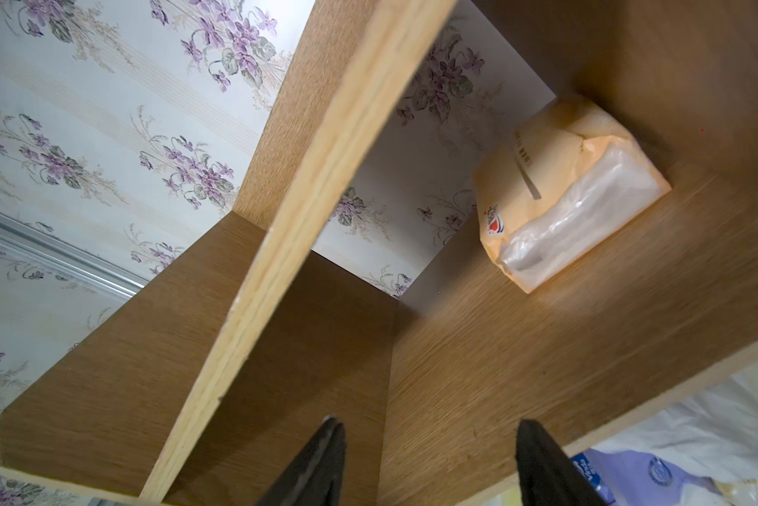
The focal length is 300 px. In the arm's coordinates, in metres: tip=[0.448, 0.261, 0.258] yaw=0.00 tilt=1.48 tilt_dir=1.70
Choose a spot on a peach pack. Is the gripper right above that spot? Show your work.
Peach pack: at (567, 198)
Spot straight below the gripper: (582, 501)
Gap right in the picture ≈ 0.069 m, ignoring height (the point only appears left of the landing spot because of the viewpoint)
Gap up in the picture ≈ 0.107 m
Picture right, in the arm's axes = (cos(yaw), sin(yaw)) = (cos(0.00), sin(0.00)) = (1.000, 0.000)
Picture up, in the arm's axes = (-sin(yaw), cos(yaw)) = (0.000, 1.000)
Move = gap right × picture right + gap up × picture up = 0.069 × (1.000, 0.000) + 0.107 × (0.000, 1.000) = (0.069, 0.107) m
Target = tip + move = (0.448, 0.261) + (0.069, 0.107) = (0.517, 0.368) m
Length of the move = √(0.069² + 0.107²) = 0.127 m
Lined up (within 0.02 m)? 0.127 ≥ 0.02, so no
